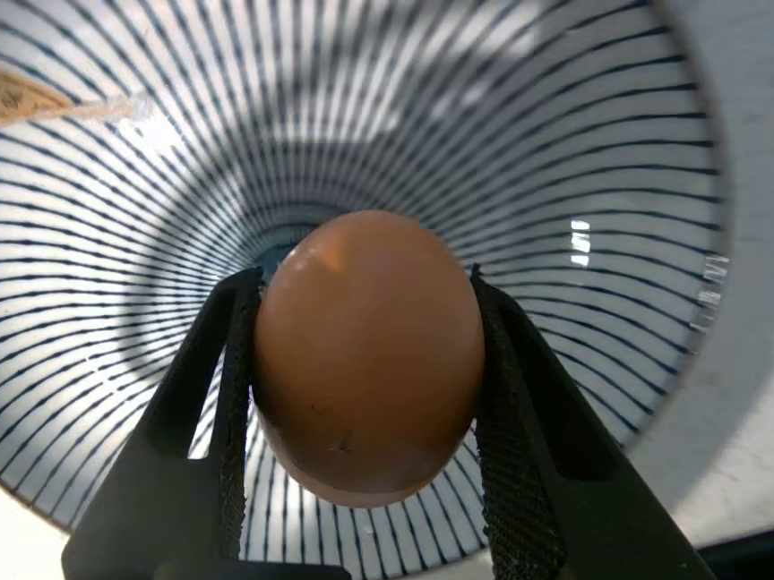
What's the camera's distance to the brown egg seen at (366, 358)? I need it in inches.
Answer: The depth is 3.8in.
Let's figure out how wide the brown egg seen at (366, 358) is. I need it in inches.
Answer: I'd put it at 1.6in.
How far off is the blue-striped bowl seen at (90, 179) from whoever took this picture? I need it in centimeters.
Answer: The camera is 13.1cm from the blue-striped bowl seen at (90, 179).
